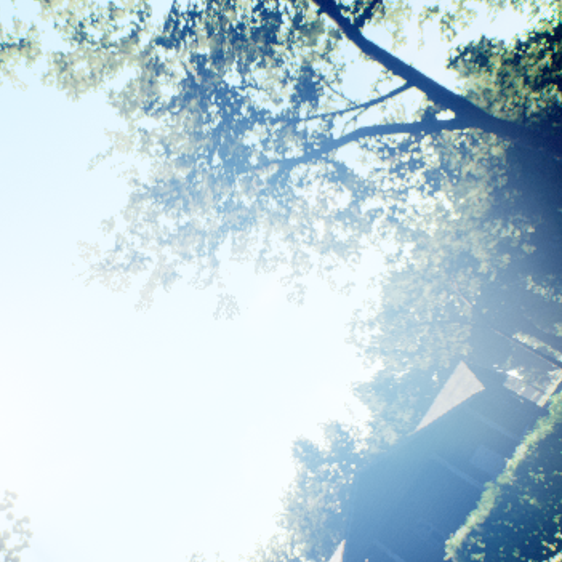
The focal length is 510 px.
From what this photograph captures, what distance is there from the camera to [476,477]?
85.5 ft

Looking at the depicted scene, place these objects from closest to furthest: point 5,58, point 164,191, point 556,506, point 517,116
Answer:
point 556,506
point 5,58
point 164,191
point 517,116

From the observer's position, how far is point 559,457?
512 inches

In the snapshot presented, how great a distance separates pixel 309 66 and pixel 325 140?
281 cm

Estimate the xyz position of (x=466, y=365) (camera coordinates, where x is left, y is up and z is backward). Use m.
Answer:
(-11.09, -5.50, -32.35)

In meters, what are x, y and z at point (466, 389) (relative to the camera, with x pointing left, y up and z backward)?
(-9.54, -5.96, -27.57)

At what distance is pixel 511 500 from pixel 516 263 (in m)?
51.0

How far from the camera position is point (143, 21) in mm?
17150

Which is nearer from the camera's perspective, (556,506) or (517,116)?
(556,506)

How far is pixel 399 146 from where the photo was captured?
20680 mm

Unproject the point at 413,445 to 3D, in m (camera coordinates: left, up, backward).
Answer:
(-5.82, -7.51, -22.76)

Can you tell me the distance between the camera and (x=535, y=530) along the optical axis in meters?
12.7

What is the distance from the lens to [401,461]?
75.1 feet

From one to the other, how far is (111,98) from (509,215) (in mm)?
43932

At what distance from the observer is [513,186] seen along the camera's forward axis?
50.0 metres

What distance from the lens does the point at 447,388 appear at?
3119 centimetres

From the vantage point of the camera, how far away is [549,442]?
43.5 feet

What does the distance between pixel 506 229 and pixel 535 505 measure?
145 feet

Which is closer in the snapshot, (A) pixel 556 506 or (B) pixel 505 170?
(A) pixel 556 506

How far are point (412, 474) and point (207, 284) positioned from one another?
12836mm

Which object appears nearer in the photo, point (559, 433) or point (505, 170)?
point (559, 433)

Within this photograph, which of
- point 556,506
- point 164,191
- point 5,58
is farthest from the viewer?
point 164,191

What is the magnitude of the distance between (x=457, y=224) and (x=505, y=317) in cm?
3974
